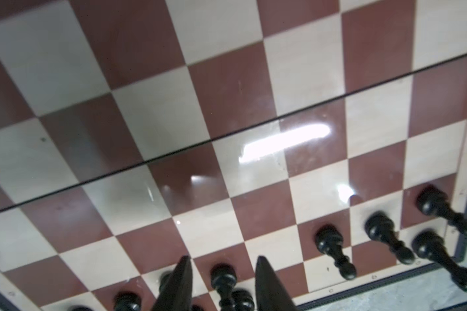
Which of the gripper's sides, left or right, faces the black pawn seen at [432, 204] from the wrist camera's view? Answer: right
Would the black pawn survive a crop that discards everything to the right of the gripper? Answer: no
